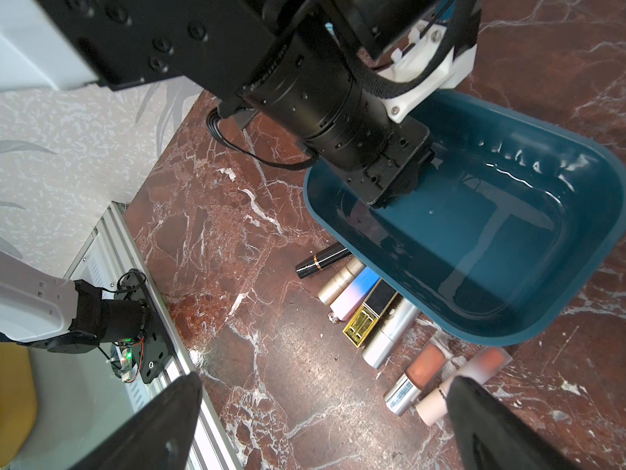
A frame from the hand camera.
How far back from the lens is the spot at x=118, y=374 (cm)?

About 46.8 cm.

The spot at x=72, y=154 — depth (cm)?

55.5 cm.

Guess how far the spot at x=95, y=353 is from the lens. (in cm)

I'd say 52.1 cm.

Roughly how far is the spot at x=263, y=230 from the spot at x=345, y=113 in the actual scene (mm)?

I'd say 259 mm.

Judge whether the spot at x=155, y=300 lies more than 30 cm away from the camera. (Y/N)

Y

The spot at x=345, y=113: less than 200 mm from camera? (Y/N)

Y

